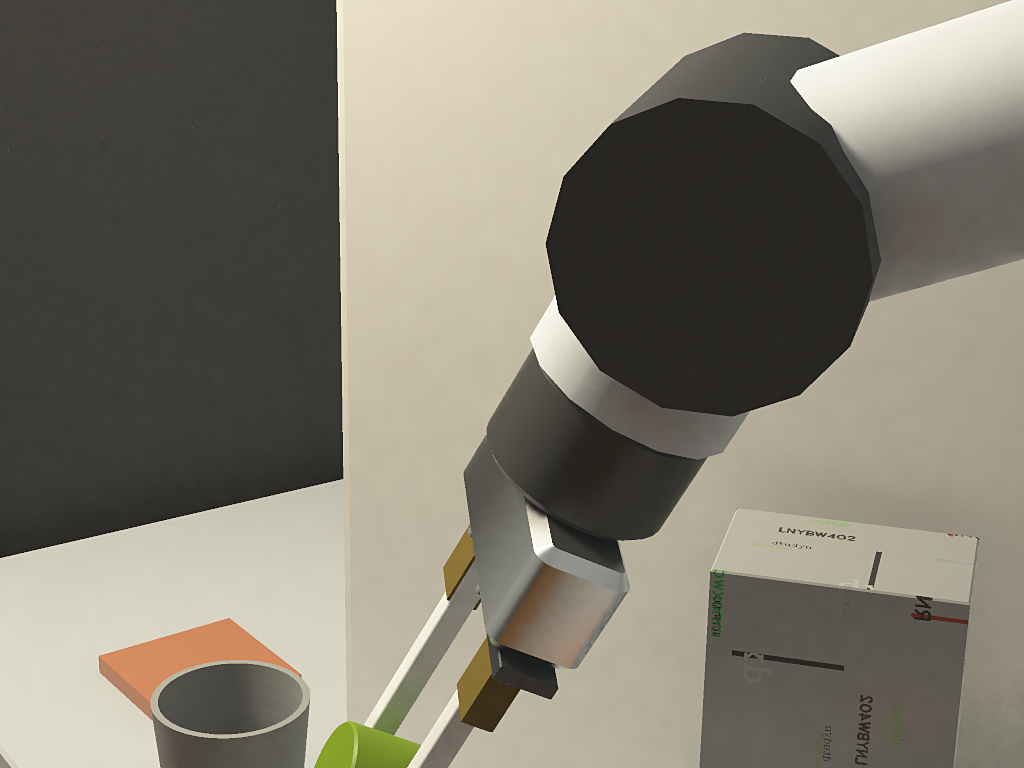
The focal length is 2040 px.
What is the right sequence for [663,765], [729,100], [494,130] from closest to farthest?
[729,100] → [494,130] → [663,765]

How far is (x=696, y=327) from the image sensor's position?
2.004 feet

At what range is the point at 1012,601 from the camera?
851 millimetres

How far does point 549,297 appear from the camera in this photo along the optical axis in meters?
0.88

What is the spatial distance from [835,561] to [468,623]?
214mm

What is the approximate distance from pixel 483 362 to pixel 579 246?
0.967 feet

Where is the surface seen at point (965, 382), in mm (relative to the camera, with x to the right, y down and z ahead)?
(184, -1, 828)

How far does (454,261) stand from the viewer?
0.89m

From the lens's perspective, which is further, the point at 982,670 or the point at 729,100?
the point at 982,670

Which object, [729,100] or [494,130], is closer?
[729,100]

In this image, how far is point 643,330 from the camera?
616 millimetres

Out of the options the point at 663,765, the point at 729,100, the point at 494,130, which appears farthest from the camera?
the point at 663,765

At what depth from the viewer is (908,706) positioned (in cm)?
79.0

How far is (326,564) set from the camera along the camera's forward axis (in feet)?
3.94

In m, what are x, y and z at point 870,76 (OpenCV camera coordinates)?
(0.106, -0.091, 0.605)

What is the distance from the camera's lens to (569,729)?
951mm

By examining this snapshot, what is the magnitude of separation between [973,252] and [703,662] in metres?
0.35

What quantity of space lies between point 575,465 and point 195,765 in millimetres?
251

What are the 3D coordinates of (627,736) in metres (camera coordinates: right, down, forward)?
(0.053, 0.162, 0.941)

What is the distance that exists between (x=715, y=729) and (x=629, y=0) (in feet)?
0.97

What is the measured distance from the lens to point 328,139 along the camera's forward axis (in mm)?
1269

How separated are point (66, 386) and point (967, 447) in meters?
0.59
